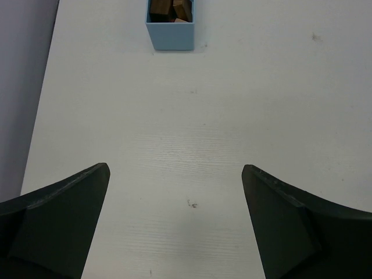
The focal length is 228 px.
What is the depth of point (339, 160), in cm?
34.9
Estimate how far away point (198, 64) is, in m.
0.393
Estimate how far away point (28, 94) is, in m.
0.407
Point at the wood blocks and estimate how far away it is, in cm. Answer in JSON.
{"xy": [170, 8], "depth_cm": 34.4}
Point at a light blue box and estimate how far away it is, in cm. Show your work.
Location: (170, 36)
Edges: (146, 25), (194, 25)
Apparent span = 194 - 146 = 48 px
Physical span ≈ 7.2 cm
Depth = focal length × physical span / apparent span = 228 × 7.2 / 48 = 34.2 cm
